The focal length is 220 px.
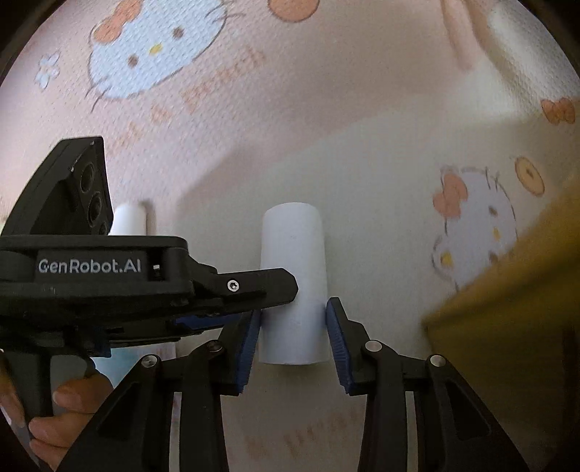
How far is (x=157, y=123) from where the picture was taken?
182mm

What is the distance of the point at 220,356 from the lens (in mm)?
73

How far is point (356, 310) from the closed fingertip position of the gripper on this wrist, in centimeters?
4.7

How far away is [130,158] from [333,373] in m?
0.282

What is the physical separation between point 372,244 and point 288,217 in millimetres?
68

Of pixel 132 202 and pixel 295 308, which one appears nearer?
pixel 295 308

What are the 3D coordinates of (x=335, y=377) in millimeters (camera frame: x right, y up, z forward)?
(31, -88, 127)

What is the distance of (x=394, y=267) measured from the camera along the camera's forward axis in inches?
5.74

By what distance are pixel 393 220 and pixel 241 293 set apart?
13.0 cm

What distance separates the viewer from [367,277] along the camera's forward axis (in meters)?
0.149

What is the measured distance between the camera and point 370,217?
0.165 metres

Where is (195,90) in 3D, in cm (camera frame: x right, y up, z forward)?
(-9.7, 16.0, 17.7)

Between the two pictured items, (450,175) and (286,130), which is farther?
(286,130)

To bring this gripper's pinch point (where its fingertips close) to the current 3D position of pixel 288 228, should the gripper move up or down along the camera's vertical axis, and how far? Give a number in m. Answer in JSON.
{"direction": "up", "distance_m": 0.046}

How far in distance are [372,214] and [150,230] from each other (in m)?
0.229

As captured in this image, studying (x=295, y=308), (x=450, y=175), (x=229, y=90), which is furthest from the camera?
(x=229, y=90)

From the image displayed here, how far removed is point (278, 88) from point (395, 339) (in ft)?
0.826

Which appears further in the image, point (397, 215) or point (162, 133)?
point (162, 133)

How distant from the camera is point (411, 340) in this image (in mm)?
123

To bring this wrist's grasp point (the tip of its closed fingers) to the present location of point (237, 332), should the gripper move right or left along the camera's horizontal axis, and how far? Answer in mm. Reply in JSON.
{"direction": "left", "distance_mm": 23}

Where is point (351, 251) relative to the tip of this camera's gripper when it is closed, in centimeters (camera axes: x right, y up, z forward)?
(4.4, 3.2, 3.0)

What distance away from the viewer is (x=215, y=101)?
0.623ft

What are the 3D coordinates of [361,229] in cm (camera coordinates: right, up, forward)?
(5.5, 1.1, 16.4)

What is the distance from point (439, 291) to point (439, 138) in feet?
0.518

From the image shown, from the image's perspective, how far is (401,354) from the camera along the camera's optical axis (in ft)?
0.398

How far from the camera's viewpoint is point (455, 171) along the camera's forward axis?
158mm

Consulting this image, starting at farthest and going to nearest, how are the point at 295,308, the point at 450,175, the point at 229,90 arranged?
the point at 229,90
the point at 450,175
the point at 295,308
